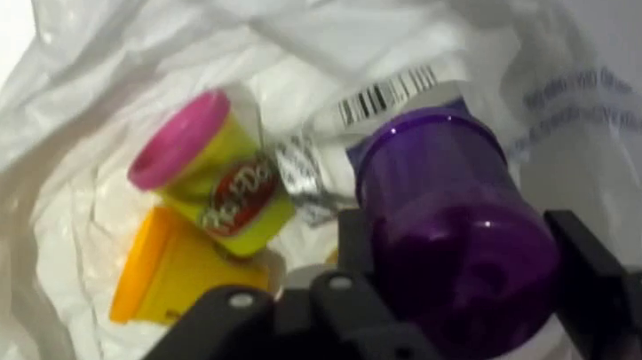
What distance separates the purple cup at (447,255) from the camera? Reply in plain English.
15cm, roughly.
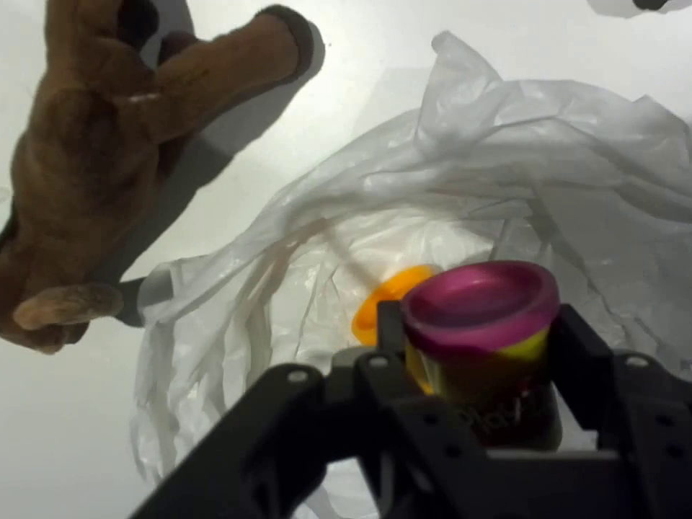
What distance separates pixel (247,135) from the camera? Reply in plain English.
28cm, roughly.
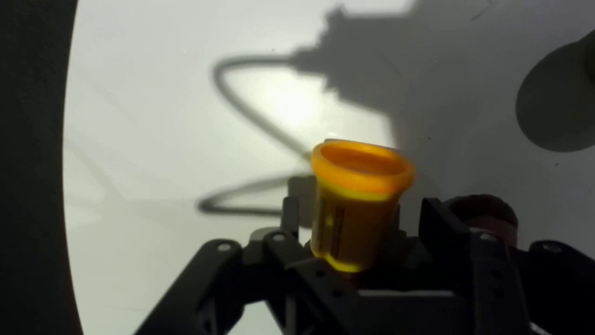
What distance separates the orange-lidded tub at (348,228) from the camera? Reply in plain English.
16cm, roughly.
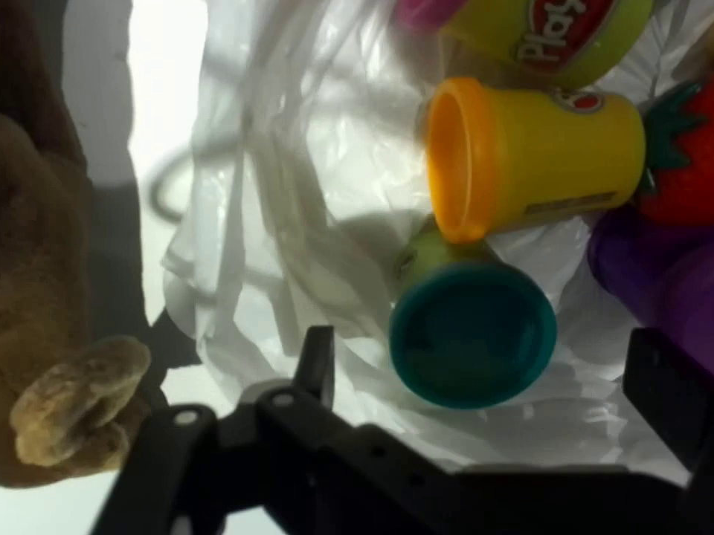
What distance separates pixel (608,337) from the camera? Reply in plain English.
22cm, roughly.
